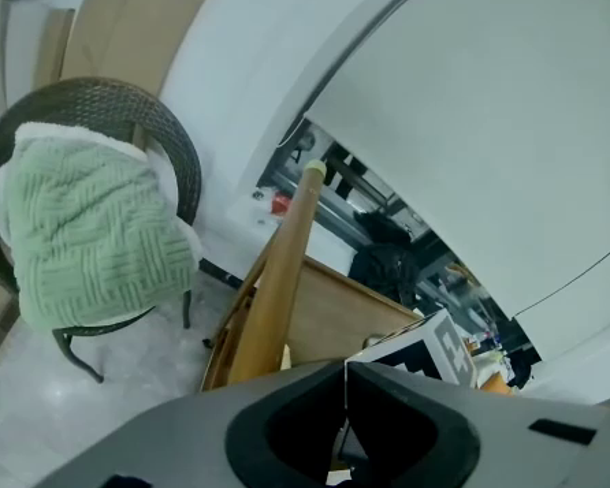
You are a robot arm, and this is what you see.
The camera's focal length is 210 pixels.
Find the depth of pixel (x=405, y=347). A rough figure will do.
~11 centimetres
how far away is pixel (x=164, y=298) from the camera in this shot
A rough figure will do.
~40 centimetres
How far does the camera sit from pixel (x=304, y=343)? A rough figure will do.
~27 centimetres
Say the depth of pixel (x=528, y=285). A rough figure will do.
~78 centimetres
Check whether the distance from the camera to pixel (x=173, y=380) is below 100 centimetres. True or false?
true
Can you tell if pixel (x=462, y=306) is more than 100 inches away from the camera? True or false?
false
